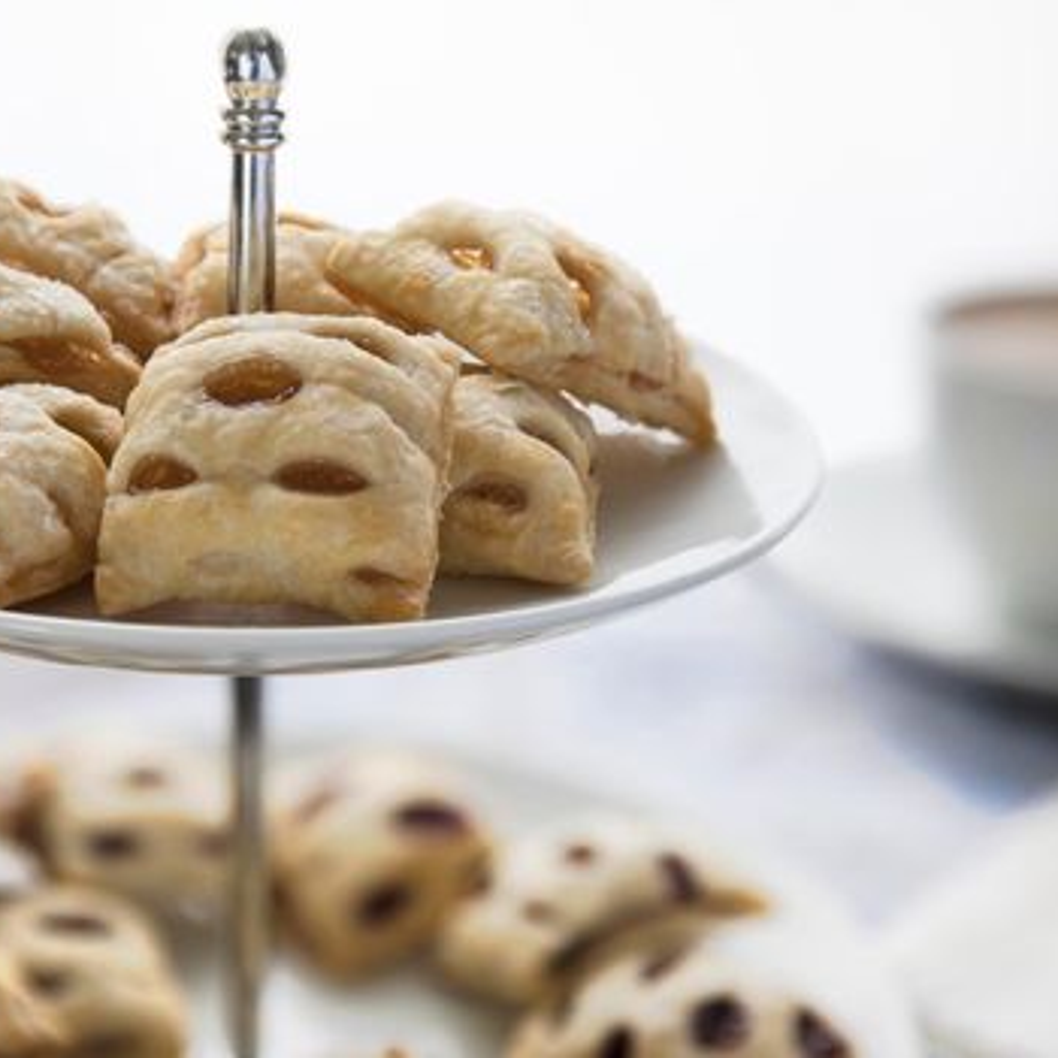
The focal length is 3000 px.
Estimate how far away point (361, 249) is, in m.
0.516
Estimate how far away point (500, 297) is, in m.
0.497
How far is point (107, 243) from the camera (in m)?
0.527
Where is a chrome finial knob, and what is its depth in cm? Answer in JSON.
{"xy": [252, 89], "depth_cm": 50.4}
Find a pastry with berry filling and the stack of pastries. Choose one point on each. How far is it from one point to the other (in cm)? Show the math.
Pastry with berry filling: pixel (533, 309), depth ≈ 49.6 cm
Stack of pastries: pixel (204, 406), depth ≈ 46.9 cm
Offset across the image ≈ 5.5 cm
Depth offset = 49.6 − 46.9 = 2.7 cm
Distance = √(offset across the image² + depth offset²) = √(5.5² + 2.7²) = 6.1 cm
